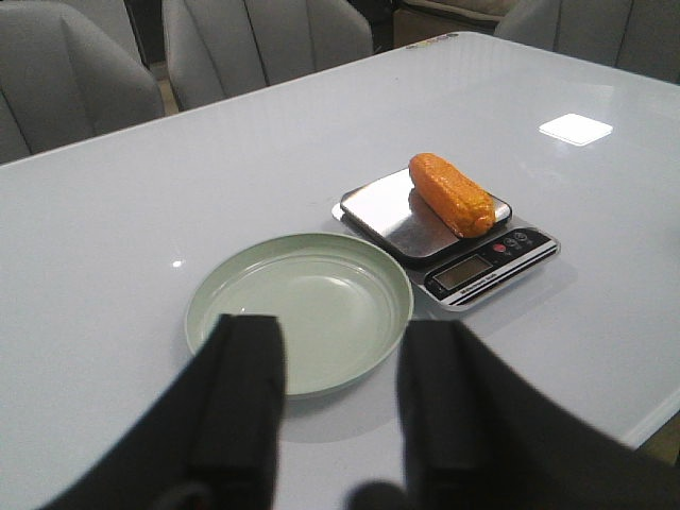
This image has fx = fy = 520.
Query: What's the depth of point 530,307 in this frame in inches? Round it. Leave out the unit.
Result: 18
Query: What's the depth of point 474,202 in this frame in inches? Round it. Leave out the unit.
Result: 19
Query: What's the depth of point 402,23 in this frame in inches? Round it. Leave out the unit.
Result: 76
